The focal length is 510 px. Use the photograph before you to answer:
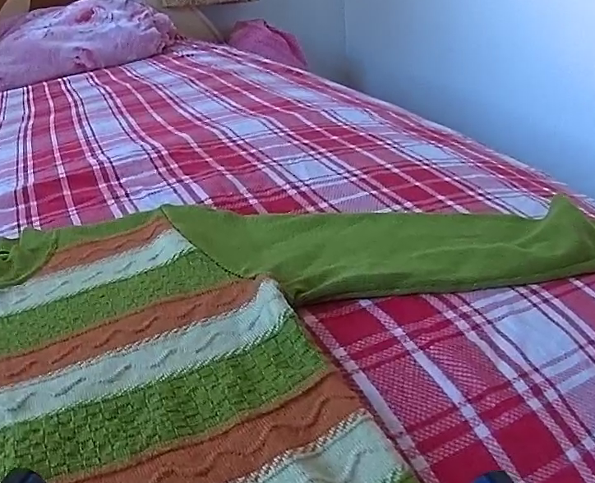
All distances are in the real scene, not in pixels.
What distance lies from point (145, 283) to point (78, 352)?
0.07 m

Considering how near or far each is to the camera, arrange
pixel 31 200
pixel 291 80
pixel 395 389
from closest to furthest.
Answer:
pixel 395 389
pixel 31 200
pixel 291 80

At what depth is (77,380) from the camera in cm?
23.9

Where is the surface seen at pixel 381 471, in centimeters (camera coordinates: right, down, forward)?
(3.6, 9.3, 19.5)

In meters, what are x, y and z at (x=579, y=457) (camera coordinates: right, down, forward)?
(0.138, 0.095, 0.204)

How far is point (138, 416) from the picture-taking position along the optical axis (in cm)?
22.0

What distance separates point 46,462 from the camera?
0.636ft

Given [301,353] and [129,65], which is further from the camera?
[129,65]

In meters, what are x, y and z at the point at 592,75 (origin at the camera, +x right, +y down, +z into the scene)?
(0.708, -0.433, 1.058)

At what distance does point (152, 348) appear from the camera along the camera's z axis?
262 millimetres

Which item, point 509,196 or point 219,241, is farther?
point 509,196

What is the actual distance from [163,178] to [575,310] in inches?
14.76

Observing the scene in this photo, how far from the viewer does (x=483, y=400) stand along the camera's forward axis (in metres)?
0.23

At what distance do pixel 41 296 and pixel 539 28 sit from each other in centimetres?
129.9

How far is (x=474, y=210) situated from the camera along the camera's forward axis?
429 mm

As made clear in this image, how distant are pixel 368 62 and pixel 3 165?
57.82 inches

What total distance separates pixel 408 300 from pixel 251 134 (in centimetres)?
34.2

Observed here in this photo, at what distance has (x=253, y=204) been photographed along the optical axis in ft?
1.42

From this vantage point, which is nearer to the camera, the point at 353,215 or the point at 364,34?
the point at 353,215

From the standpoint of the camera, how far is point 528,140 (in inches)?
51.08

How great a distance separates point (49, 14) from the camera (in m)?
1.14

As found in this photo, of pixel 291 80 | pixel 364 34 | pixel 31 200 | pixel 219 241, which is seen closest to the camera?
pixel 219 241

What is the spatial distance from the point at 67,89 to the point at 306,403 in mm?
891
